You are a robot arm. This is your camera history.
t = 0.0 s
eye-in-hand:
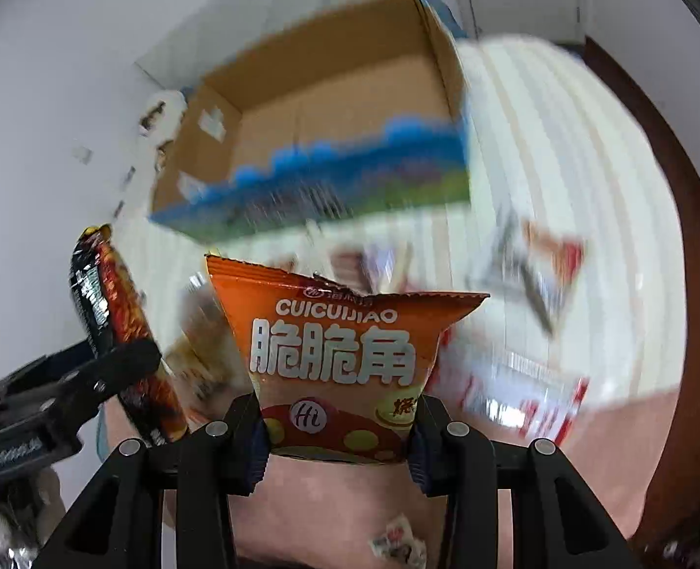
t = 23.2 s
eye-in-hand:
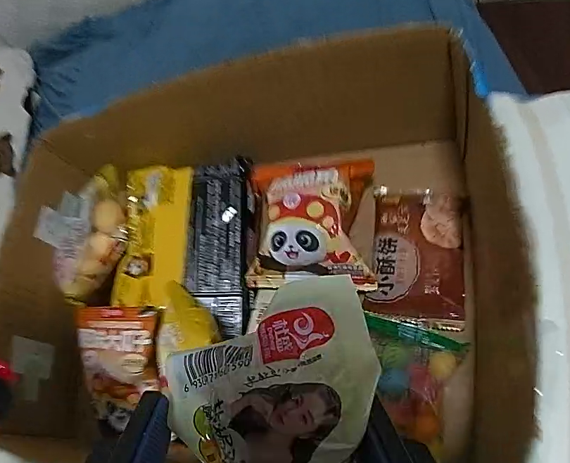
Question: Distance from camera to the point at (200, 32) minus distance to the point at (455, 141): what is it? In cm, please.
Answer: 98.5 cm

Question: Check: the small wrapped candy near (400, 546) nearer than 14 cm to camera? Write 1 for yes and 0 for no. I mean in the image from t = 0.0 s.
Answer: 0

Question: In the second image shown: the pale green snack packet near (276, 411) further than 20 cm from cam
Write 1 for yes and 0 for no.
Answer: 0

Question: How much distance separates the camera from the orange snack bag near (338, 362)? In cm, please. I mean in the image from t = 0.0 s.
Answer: 8.3 cm

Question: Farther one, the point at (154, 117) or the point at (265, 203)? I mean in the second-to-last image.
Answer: the point at (154, 117)

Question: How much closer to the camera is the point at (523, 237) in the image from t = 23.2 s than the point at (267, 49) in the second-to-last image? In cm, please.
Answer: 12.3 cm

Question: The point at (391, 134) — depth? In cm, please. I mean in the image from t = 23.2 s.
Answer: 35.4 cm

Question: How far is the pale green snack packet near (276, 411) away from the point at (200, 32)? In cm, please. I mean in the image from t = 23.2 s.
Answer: 145.9 cm

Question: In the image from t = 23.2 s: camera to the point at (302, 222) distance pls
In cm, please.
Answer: 31.4 cm

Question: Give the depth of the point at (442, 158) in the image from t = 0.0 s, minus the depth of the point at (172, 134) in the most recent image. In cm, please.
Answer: -18.0 cm

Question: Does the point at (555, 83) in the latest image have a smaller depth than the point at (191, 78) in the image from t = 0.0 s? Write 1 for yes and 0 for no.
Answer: 0

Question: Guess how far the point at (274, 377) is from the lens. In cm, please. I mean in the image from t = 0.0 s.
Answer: 8.3 cm

